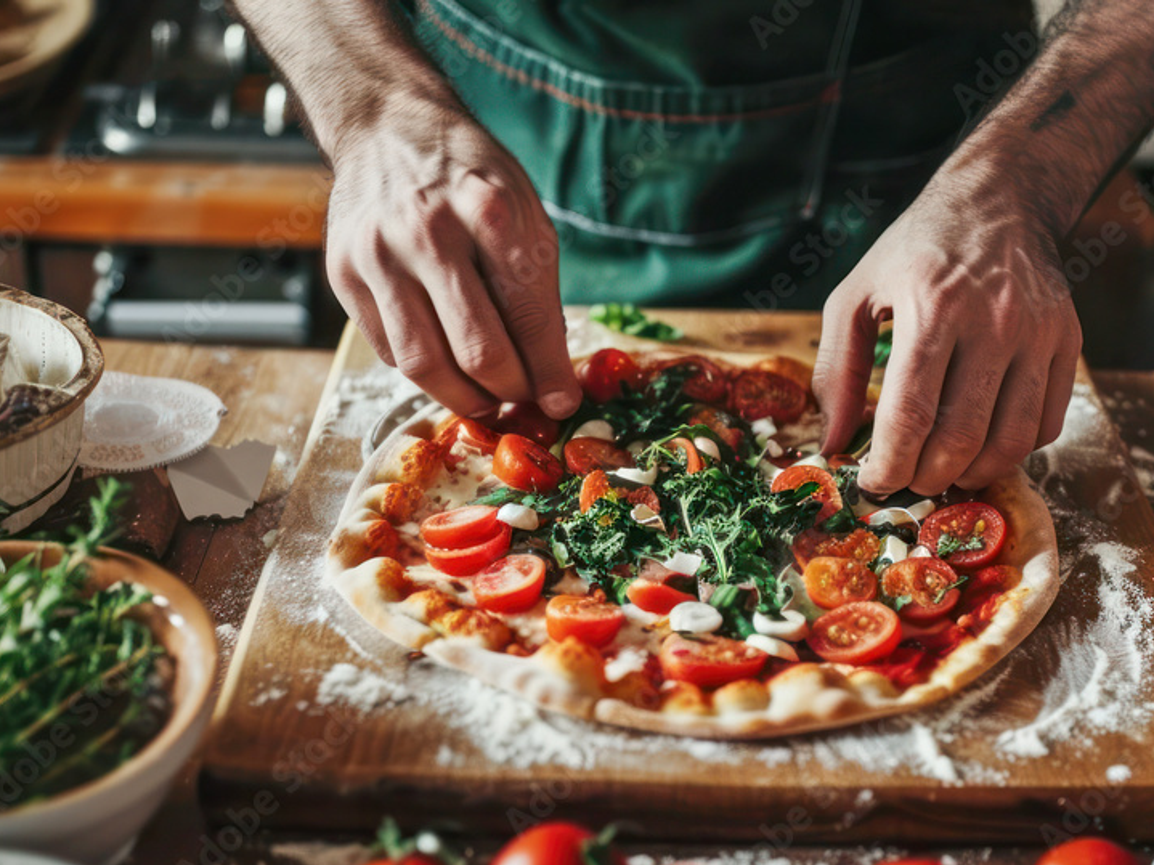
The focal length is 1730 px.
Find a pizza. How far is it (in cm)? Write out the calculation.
Position in the image: (686, 554)
Edge pixels: (339, 522), (1052, 592)
Apparent size = √((1052 - 339)² + (592 - 522)²) = 716 px
Real size ≈ 33.2 cm
Distance = focal length · real size / apparent size = 1730 · 33.2 / 716 = 80.2 cm
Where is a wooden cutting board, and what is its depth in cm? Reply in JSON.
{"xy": [828, 787], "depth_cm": 69.1}
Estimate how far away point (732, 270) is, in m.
1.009
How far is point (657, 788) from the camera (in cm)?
68.9
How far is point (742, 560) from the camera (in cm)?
79.4
